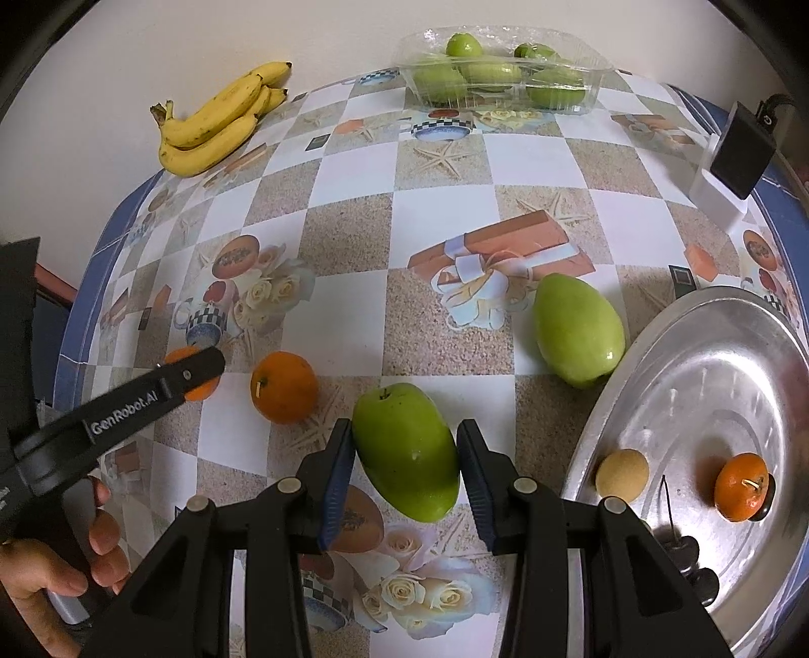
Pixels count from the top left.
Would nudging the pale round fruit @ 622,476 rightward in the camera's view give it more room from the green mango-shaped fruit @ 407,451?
Yes
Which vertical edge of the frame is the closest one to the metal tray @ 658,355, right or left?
Right
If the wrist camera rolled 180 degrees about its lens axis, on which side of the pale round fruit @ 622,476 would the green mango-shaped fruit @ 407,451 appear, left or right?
Right
